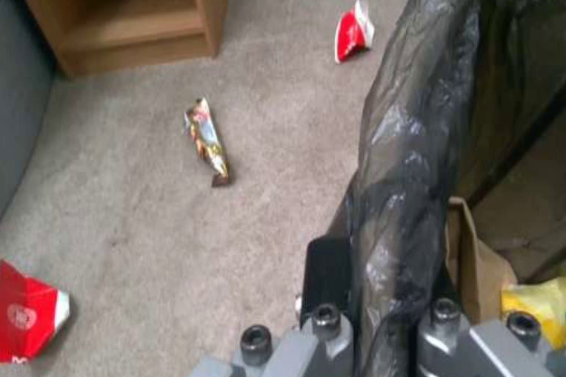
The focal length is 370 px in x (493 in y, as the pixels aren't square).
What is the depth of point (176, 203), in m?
0.700
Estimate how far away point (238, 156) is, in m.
0.751
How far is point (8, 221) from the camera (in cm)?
70.4
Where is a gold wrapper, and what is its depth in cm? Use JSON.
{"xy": [210, 141], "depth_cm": 73.9}
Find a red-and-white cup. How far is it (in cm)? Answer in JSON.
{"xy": [354, 27], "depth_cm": 88.1}
